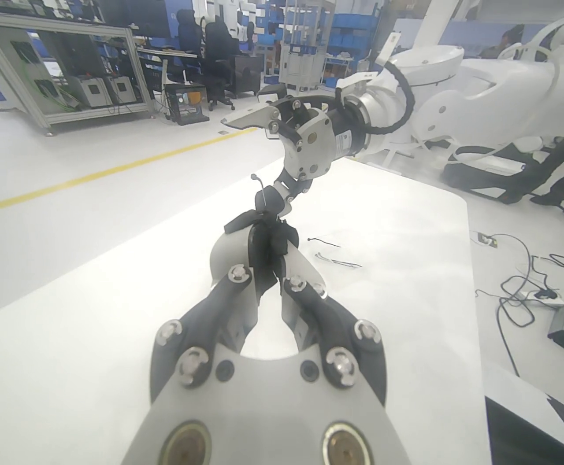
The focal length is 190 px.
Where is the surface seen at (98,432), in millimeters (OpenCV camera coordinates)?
(-178, 208, 203)

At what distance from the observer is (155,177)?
1.763 meters

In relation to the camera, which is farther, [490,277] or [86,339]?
[490,277]

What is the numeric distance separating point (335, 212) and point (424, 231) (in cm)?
22.2

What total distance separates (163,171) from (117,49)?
1917mm

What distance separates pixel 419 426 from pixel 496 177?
2435 millimetres

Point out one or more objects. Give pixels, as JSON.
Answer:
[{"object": "zip tie", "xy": [262, 191]}]

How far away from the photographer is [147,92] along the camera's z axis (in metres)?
2.577

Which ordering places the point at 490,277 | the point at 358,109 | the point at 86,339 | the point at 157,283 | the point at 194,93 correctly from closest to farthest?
1. the point at 358,109
2. the point at 86,339
3. the point at 157,283
4. the point at 490,277
5. the point at 194,93

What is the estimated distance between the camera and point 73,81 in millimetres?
2187

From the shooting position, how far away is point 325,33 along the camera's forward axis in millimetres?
4730

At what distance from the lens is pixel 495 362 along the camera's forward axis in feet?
2.828

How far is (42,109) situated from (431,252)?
133.78 inches

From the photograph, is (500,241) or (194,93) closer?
(500,241)

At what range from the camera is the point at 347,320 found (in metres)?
0.077

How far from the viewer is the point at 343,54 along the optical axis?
5.117 meters

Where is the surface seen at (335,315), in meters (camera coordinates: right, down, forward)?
(0.025, 0.033, 0.077)

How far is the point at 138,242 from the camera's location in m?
0.390
